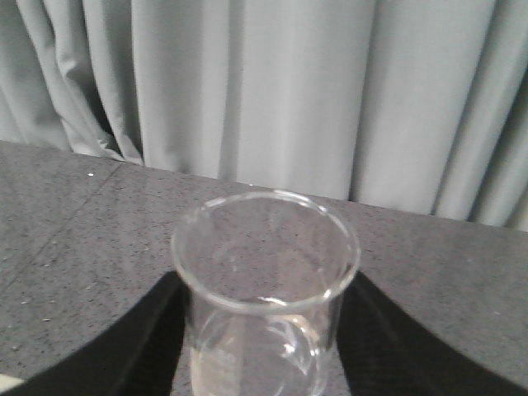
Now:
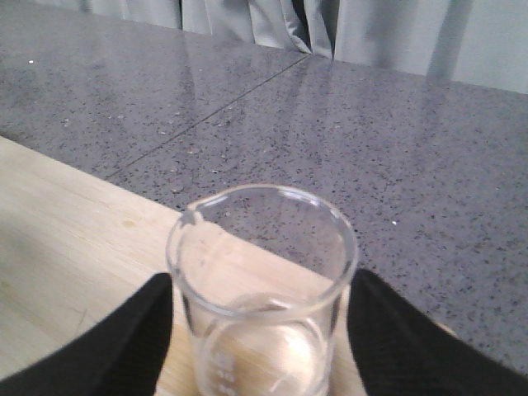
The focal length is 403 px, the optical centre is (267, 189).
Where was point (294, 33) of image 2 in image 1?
[107, 147]
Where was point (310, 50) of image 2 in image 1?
[123, 159]
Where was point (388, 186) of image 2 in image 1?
hidden
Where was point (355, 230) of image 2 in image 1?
hidden
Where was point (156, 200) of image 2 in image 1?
[1, 361]
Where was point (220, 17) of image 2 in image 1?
[34, 131]
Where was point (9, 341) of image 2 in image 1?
out of view
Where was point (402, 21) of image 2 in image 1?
[193, 139]
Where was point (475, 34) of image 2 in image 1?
[245, 147]
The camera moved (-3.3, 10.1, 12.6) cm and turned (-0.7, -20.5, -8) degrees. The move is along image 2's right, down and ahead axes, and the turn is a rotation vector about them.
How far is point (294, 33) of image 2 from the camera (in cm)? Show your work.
Match in image 1: (107, 147)
Lens distortion: small
Corrected for the turn = (107, 147) rotated by (0.7, 20.5, 8) degrees = (265, 134)
Shift in y = 134 - 33 = 101 px
Pixels from centre = 134 - 189 = -55 px
Depth = (focal length * move down - pixels from centre * move ahead) / shift = (403 * 10.1 - (-55) * 12.6) / 101 = (4070.3 - (-693)) / 101 = 4763.3 / 101 = 47.2 cm
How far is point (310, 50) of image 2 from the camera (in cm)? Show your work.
Match in image 1: (123, 159)
Lens distortion: small
Corrected for the turn = (123, 159) rotated by (0.7, 20.5, 8) degrees = (278, 147)
Shift in y = 147 - 50 = 97 px
Pixels from centre = 147 - 189 = -42 px
Depth = (focal length * move down - pixels from centre * move ahead) / shift = (403 * 10.1 - (-42) * 12.6) / 97 = (4070.3 - (-529.2)) / 97 = 4599.5 / 97 = 47.4 cm
